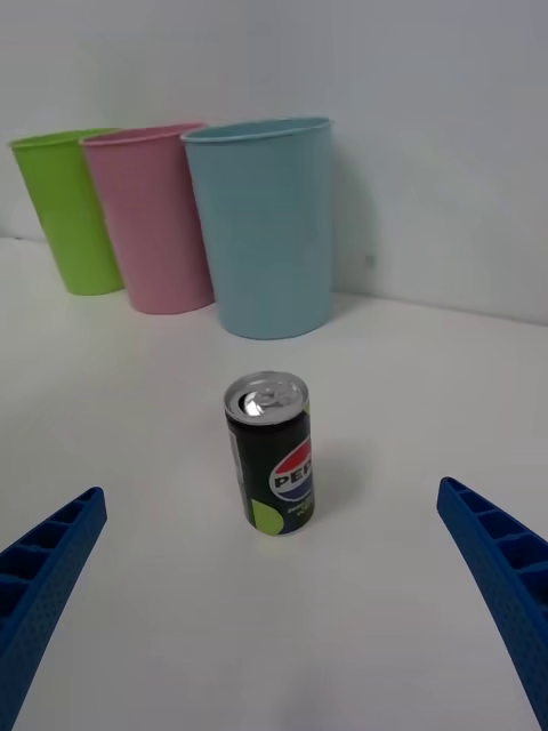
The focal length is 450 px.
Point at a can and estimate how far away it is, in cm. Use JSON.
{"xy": [271, 454], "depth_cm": 26.4}
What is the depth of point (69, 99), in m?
0.721
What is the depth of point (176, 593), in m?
0.277
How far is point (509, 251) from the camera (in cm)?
49.6
